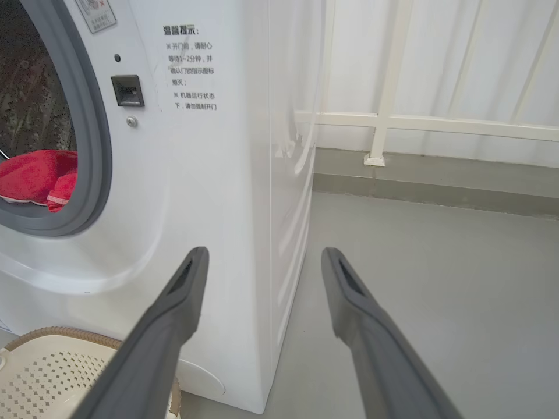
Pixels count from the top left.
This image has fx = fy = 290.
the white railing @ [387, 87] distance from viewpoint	39.7 inches
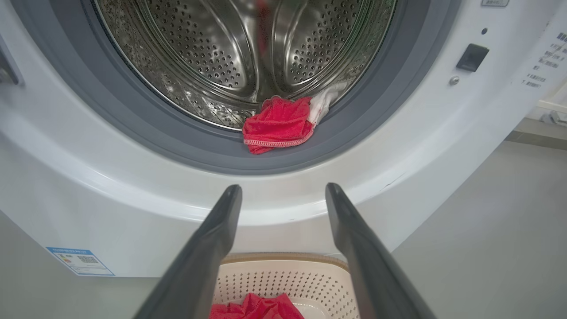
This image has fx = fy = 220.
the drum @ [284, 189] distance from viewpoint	11.5 inches
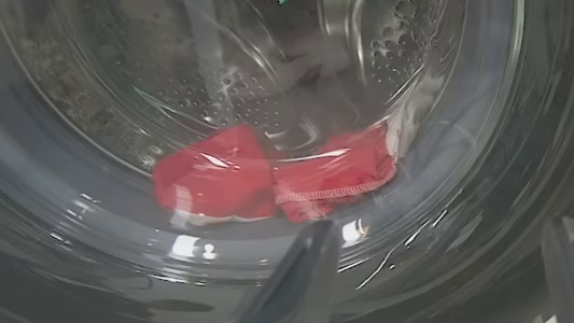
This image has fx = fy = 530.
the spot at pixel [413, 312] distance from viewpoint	12.5 inches
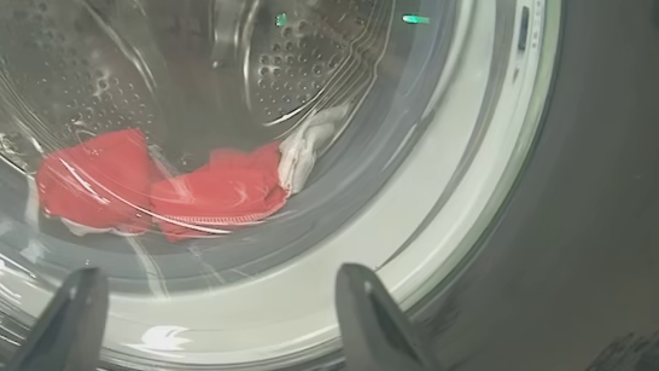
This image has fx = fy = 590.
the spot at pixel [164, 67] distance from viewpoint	13.9 inches
